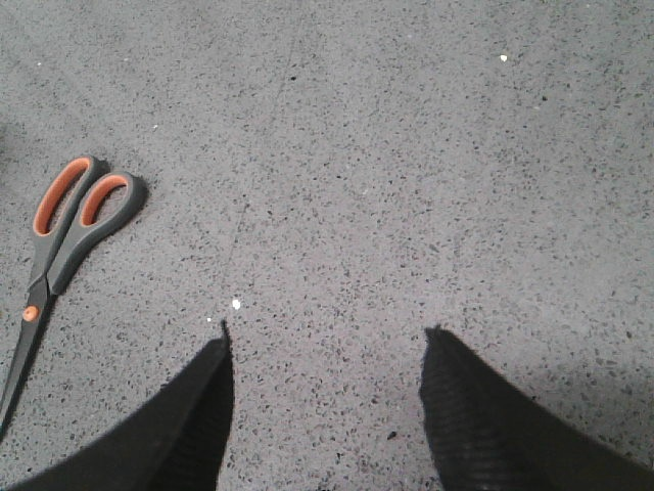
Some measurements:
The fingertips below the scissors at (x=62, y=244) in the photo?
yes
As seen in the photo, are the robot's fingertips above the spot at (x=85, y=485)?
yes
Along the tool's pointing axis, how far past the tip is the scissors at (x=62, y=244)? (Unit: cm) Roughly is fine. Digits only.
22
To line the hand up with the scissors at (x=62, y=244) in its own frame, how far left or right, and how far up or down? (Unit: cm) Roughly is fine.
left by 18; down by 5
